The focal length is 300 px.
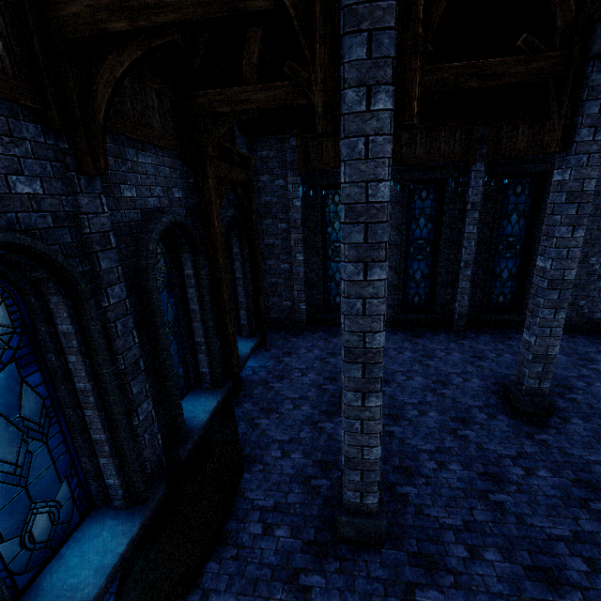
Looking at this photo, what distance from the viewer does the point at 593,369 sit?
27.7 ft

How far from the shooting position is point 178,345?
6.69m

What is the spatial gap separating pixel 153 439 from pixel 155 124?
536 cm

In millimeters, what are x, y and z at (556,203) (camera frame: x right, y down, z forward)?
(4833, -1836, 5676)

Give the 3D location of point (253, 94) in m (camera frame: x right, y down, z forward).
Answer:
(-0.91, -3.96, 5.78)

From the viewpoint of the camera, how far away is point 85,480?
428 centimetres

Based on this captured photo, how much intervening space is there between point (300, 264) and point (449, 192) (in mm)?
5642

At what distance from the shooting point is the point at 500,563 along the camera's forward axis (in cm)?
412

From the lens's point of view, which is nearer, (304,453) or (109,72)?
(109,72)

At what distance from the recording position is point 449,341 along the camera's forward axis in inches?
414

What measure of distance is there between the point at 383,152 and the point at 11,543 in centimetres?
576

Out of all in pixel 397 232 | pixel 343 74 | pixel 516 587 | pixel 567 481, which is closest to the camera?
pixel 343 74

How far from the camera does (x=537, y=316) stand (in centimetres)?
625

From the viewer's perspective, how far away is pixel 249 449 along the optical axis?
6277 mm

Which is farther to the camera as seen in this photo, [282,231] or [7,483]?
[282,231]

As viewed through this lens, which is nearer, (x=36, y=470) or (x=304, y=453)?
(x=36, y=470)

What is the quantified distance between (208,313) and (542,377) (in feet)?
24.4

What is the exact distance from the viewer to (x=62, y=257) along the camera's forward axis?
3205 millimetres

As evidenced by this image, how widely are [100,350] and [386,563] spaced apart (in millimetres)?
4800

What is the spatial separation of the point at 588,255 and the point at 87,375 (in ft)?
45.7

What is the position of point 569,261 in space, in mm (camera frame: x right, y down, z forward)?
(5166, -748, 5770)

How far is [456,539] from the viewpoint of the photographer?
444 cm

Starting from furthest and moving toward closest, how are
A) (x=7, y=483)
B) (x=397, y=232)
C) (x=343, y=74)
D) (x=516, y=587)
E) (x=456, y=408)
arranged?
(x=397, y=232)
(x=456, y=408)
(x=516, y=587)
(x=7, y=483)
(x=343, y=74)
